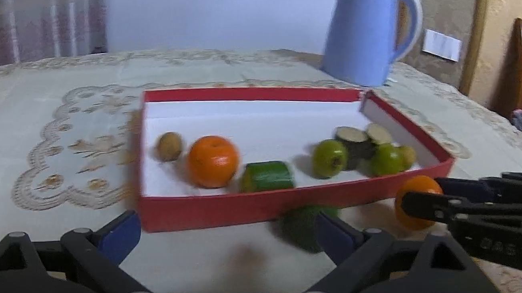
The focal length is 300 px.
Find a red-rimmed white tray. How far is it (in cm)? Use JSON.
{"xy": [269, 124], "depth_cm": 35.6}
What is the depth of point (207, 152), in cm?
23.5
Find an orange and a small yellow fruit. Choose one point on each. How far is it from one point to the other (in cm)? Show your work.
Orange: at (213, 158), depth: about 23.3 cm
Small yellow fruit: at (171, 143), depth: about 26.5 cm
Gap across the image: about 4.1 cm
Depth gap = 26.5 - 23.3 = 3.2 cm
Distance = sqrt(gap across the image^2 + depth gap^2) = sqrt(4.1^2 + 3.2^2) = 5.2 cm
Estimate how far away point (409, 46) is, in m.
0.524
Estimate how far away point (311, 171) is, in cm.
27.8
